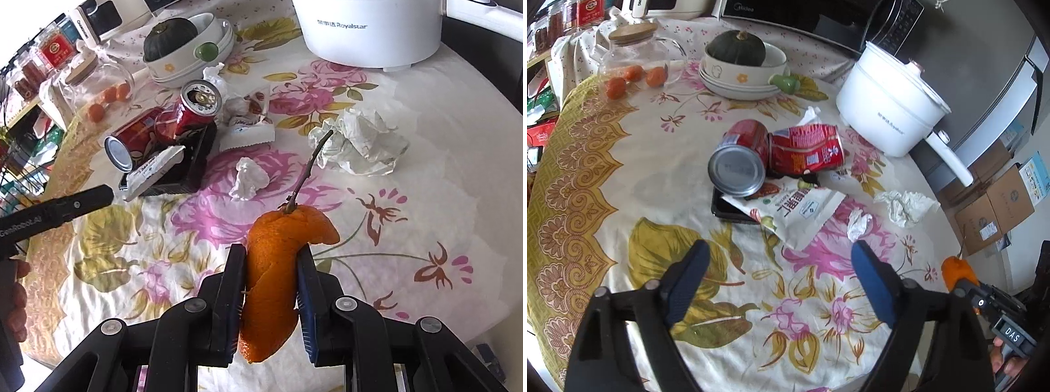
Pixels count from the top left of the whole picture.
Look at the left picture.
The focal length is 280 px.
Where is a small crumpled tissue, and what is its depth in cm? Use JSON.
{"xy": [247, 179], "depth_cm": 26.3}
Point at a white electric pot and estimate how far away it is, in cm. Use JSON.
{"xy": [364, 12], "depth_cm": 25.9}
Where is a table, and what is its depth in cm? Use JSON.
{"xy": [472, 179], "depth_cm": 21.0}
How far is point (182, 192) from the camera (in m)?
0.305
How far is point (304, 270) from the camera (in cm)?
9.8
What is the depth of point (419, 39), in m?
0.280
